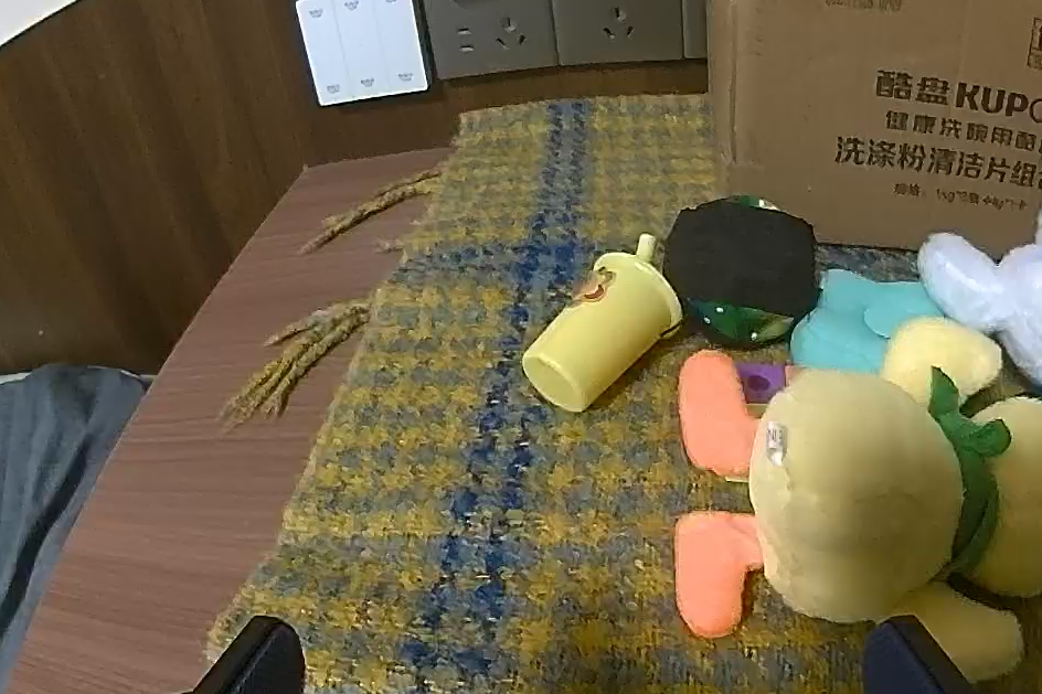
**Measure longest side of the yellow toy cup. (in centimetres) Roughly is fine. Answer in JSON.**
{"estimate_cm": 6}

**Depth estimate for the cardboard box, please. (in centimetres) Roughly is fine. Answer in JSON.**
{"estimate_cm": 24}

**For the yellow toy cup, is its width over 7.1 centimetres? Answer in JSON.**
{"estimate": false}

